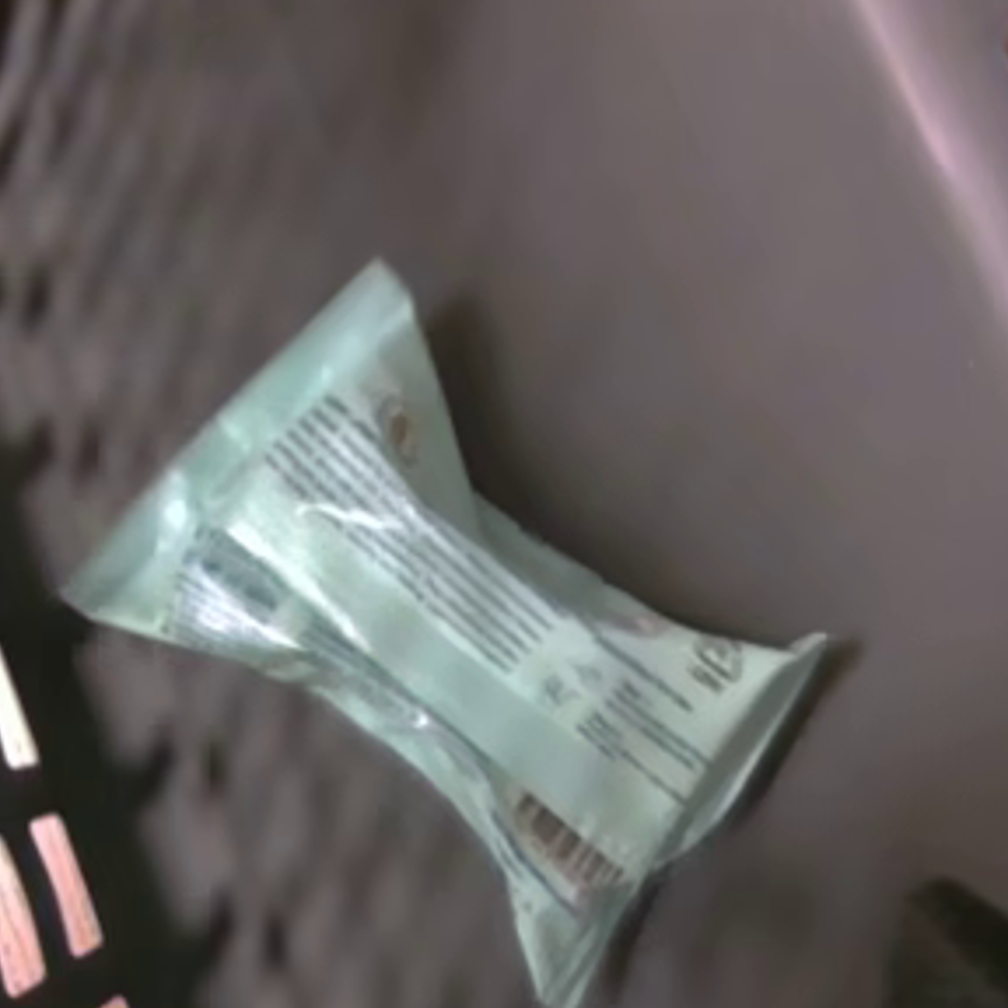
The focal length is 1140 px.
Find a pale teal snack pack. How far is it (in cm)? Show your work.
Position in the image: (435, 656)
Edge pixels: (211, 421), (706, 838)
Size in the image = √((706 - 211)² + (838 - 421)²) = 647 px
Real size ≈ 13.2 cm
Distance = focal length · real size / size in the image = 1140 · 13.2 / 647 = 23.3 cm
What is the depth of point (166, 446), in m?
0.253
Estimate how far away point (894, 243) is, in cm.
23.5
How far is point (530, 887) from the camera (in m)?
0.227
